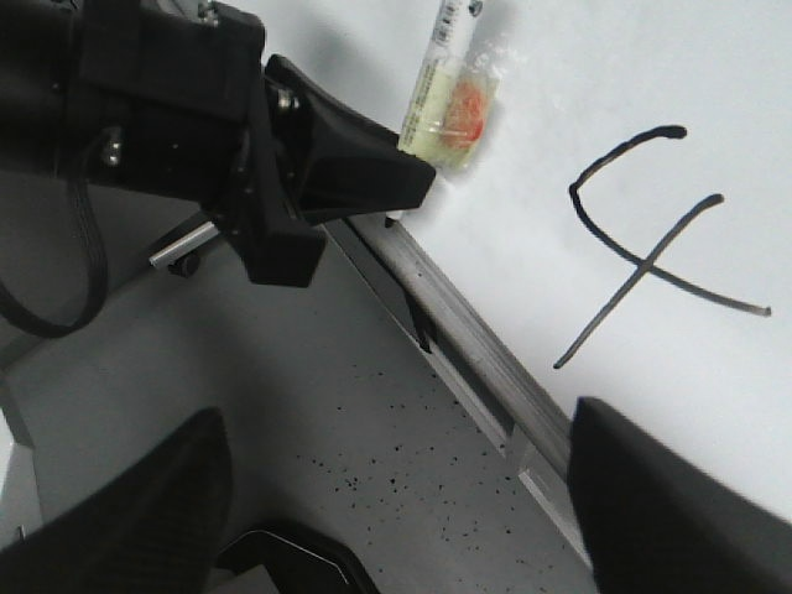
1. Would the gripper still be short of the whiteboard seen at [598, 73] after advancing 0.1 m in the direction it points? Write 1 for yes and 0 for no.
1
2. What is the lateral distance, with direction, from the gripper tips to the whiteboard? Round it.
right: 0.08 m
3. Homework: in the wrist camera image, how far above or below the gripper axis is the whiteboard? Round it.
up: 0.06 m
